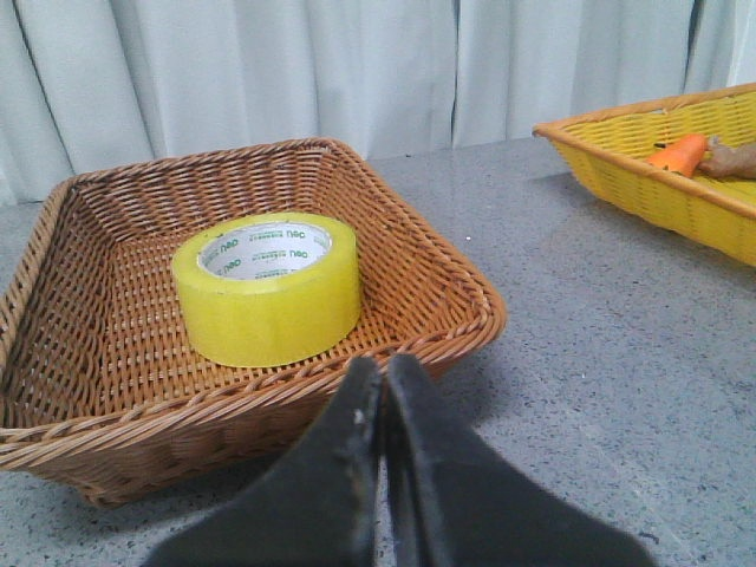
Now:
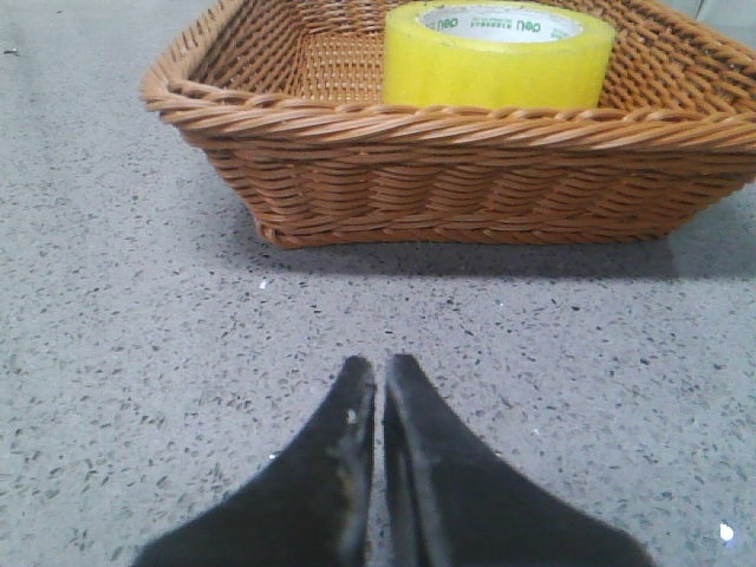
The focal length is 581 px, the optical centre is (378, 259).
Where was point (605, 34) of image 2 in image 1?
[347, 248]
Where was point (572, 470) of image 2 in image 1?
out of view
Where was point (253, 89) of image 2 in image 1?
[61, 349]
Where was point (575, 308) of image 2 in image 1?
hidden
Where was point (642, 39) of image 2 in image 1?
[385, 226]
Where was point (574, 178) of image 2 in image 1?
hidden
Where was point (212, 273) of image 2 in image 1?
[46, 557]
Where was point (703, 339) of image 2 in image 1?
hidden
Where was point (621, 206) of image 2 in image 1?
hidden
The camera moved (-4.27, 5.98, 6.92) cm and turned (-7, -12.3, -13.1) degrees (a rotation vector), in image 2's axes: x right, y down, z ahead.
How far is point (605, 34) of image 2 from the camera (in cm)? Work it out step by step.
Same point in image 1: (347, 248)
Lens distortion: small
Corrected for the turn = (347, 248) rotated by (7, 12.3, 13.1) degrees = (484, 184)
Parallax in y = 184 - 34 = 150 px
Pixels from centre = 184 - 259 = -75 px
Depth = (focal length × move down - pixels from centre × move ahead) / parallax = (581 × 5.98 - (-75) × 6.92) / 150 = (3474.38 - (-519)) / 150 = 3993.38 / 150 = 26.6 cm
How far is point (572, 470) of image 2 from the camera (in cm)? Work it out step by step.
Same point in image 1: out of view, so can't triangulate
Depth ≈ 15.7 cm
